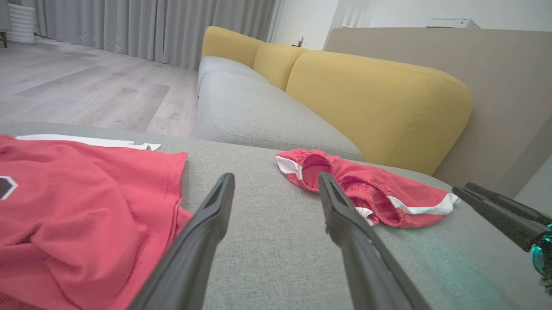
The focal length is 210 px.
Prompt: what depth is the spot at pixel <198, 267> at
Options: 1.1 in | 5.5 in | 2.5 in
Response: 2.5 in

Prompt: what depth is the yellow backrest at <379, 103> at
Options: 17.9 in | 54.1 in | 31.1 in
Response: 31.1 in

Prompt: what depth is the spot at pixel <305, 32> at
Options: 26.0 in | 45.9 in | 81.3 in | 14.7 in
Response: 81.3 in

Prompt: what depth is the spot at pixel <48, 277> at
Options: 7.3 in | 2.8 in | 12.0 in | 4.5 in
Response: 4.5 in

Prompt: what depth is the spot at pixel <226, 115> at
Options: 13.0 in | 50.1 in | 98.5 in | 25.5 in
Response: 25.5 in

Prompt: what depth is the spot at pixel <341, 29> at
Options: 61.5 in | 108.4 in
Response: 61.5 in

